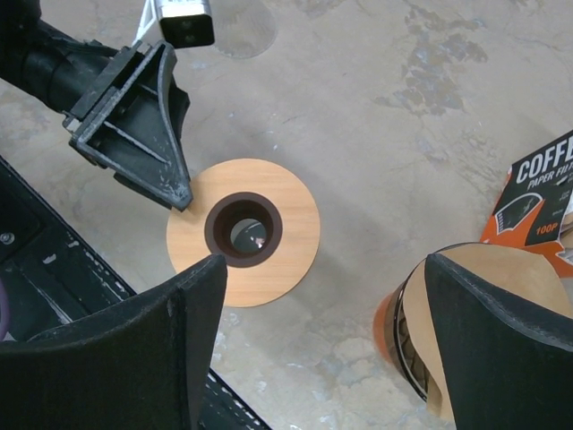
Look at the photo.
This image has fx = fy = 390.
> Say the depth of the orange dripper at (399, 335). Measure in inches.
8.7 inches
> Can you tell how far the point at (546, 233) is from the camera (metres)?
0.308 metres
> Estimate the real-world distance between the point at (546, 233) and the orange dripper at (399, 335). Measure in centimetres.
18.7 centimetres
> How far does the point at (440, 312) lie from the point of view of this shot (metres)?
0.126 metres
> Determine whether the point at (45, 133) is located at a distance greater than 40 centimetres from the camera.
yes
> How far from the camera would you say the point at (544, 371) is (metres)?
0.063 metres
